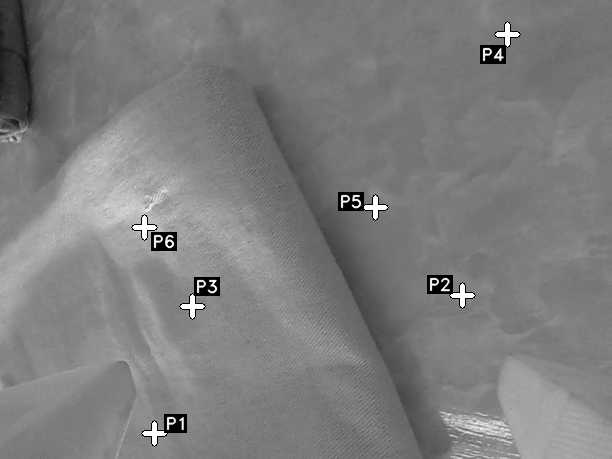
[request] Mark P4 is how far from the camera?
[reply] around 15.2 cm
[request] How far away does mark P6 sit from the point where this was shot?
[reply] around 21.1 cm
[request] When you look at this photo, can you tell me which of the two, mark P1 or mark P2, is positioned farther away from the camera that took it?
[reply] mark P1
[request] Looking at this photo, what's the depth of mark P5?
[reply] around 18.5 cm
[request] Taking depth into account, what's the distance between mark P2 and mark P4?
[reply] around 11.2 cm
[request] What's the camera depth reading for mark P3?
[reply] around 20.0 cm
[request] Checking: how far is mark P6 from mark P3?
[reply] around 5.4 cm
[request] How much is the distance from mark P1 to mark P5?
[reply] around 19.9 cm
